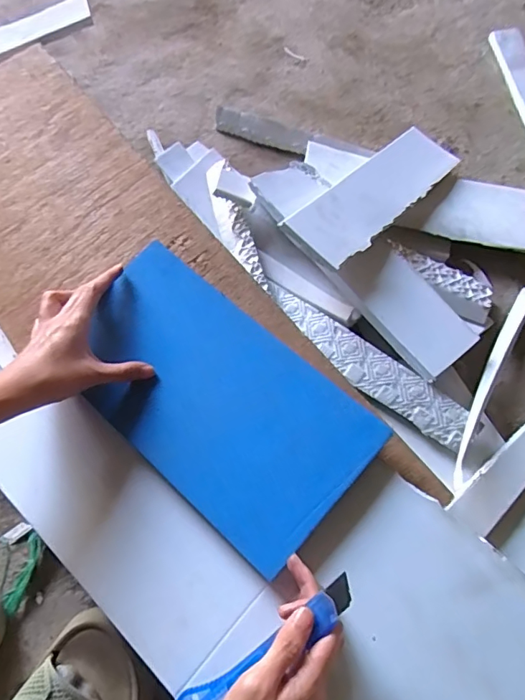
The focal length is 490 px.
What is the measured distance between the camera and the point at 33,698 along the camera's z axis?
1.277 feet

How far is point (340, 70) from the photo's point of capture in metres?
0.717

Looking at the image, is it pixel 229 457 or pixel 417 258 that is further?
pixel 417 258

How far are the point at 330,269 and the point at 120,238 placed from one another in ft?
0.730

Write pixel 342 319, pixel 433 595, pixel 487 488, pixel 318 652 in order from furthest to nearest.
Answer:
pixel 342 319 > pixel 487 488 > pixel 433 595 > pixel 318 652

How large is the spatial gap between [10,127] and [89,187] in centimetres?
13.8

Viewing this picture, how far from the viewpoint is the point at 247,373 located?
42.8 cm

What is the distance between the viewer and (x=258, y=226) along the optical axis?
1.816 ft

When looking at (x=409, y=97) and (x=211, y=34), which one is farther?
(x=211, y=34)

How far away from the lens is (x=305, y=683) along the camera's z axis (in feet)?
0.979

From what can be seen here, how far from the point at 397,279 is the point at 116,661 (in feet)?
1.458

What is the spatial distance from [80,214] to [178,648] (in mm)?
424

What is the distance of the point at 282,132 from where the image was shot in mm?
651

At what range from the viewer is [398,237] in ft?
1.845

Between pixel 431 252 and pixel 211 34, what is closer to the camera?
pixel 431 252

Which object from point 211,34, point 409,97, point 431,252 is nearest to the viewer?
point 431,252

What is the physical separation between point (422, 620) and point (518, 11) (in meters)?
0.868

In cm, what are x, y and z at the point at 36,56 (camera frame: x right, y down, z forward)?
(-28.0, -36.4, 60.8)

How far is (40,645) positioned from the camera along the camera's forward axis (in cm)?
45.4

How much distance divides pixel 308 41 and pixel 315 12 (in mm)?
69

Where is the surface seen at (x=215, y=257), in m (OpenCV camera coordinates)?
(-0.048, -0.095, 0.502)

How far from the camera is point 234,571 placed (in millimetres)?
384

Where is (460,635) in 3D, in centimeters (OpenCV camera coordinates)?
(14.8, 21.4, 36.8)
